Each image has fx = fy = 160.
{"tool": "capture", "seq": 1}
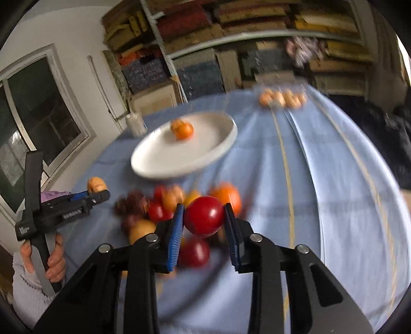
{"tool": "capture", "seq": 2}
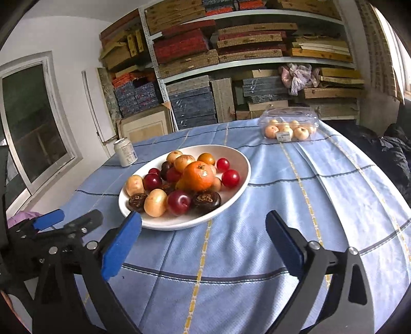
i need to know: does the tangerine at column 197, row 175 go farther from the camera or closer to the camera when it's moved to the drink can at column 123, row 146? farther
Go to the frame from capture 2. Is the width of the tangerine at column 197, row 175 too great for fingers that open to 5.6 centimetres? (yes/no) no
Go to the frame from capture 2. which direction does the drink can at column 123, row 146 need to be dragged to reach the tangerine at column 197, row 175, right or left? right
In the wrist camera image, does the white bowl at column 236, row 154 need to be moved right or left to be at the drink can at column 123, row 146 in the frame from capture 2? left
